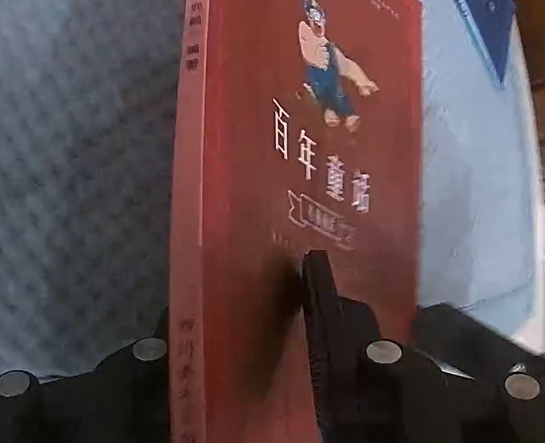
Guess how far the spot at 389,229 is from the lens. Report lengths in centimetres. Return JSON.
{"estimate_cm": 18.6}
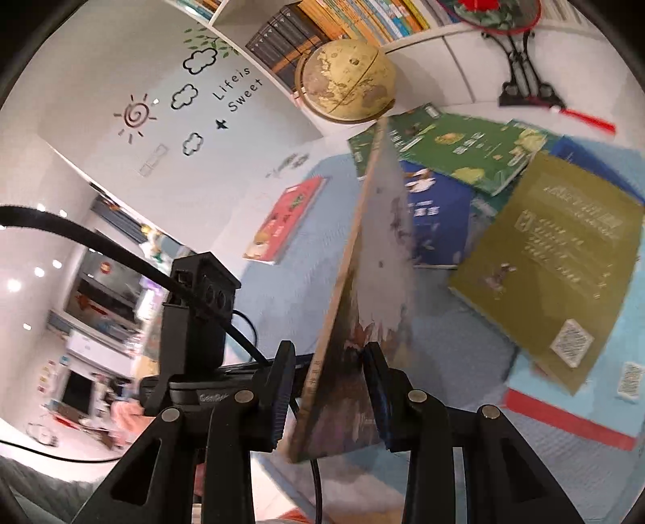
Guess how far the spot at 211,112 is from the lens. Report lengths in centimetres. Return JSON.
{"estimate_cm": 130.5}
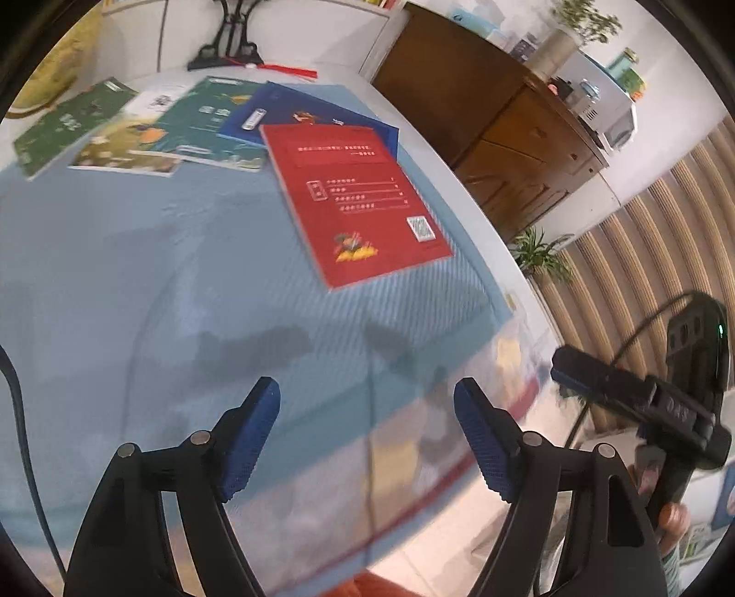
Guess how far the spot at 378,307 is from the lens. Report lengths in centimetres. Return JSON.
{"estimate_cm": 24.7}
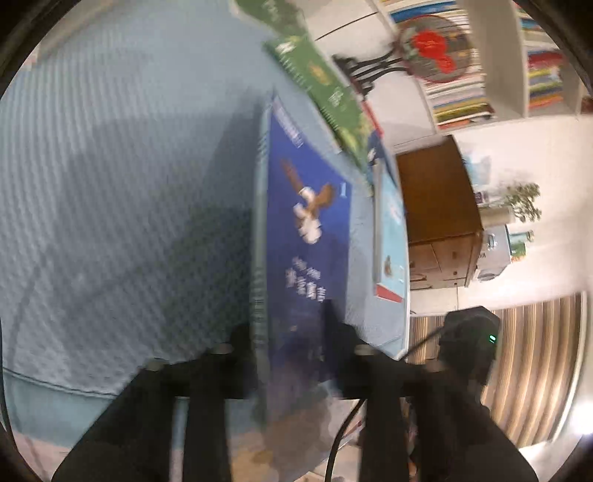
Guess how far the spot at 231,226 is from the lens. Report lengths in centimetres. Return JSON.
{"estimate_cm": 13.4}
